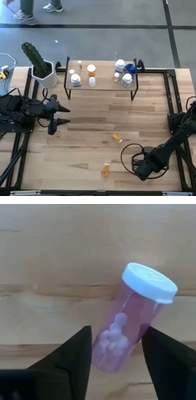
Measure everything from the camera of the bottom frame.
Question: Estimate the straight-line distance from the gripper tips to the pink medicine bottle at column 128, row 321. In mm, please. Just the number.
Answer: 15

